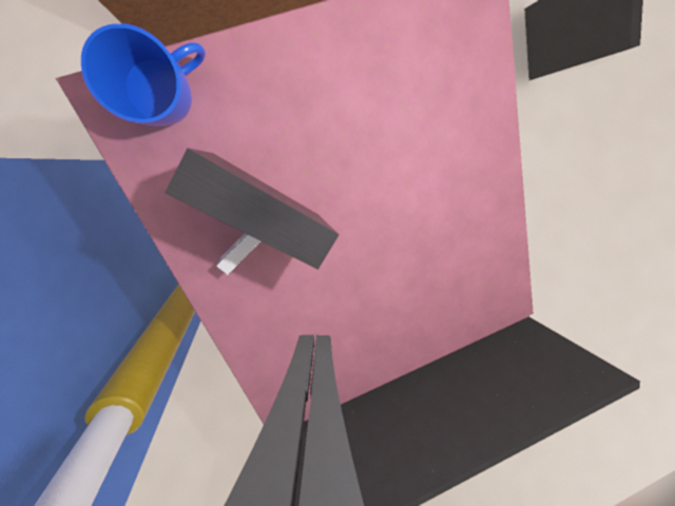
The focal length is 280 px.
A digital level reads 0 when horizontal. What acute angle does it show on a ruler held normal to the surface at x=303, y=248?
Approximately 90 degrees
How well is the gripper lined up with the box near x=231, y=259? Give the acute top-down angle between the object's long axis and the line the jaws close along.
Approximately 43 degrees
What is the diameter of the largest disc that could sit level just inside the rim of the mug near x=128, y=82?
Approximately 9.0 centimeters
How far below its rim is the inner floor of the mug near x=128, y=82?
Approximately 8.2 centimeters
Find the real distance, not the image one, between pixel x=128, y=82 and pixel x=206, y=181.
Approximately 22.5 centimeters
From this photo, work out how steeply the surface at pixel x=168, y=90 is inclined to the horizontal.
Approximately 0 degrees
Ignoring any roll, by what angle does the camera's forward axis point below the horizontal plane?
Approximately 68 degrees
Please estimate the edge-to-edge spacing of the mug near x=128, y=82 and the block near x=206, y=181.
Approximately 5.1 centimeters
